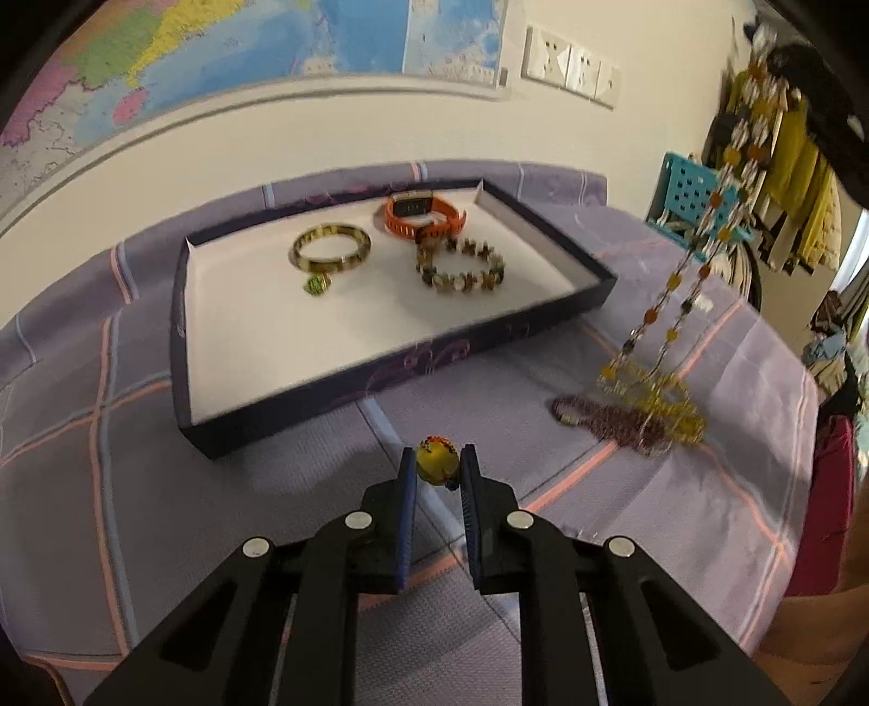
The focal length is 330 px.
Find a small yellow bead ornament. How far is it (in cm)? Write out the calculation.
Location: (435, 465)
Endpoints: (438, 436), (438, 486)
Size in pixels = 486 - 436 = 50 px
Actual size ~ 2.0 cm
Distance = focal length * actual size / size in pixels = 330 * 2.0 / 50 = 13.2 cm
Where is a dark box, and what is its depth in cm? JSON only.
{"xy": [379, 374], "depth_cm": 15.8}
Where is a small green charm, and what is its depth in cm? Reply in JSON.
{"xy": [316, 284], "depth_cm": 20.6}
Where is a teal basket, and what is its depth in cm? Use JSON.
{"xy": [687, 184], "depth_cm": 56.8}
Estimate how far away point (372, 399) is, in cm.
16.9
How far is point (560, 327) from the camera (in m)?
0.22
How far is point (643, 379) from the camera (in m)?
0.20
